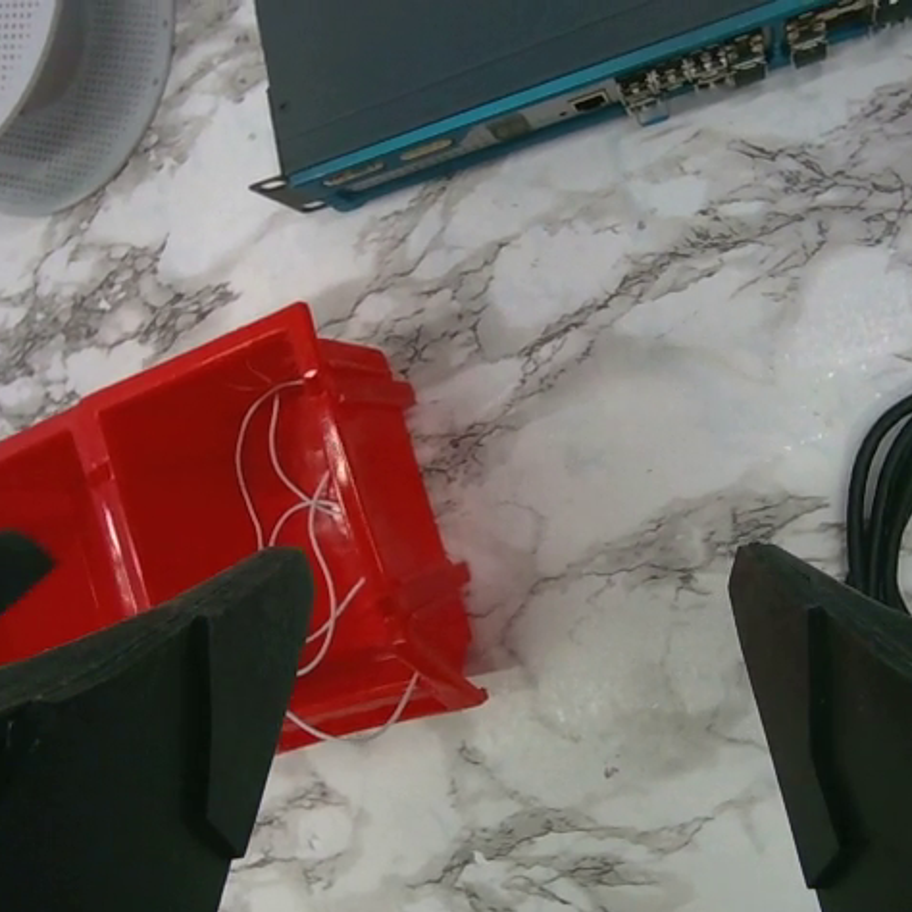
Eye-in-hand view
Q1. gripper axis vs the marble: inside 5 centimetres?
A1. no

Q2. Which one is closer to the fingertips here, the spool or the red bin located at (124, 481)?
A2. The red bin is nearer.

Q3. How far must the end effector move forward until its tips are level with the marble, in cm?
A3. Around 17.7 centimetres to go.

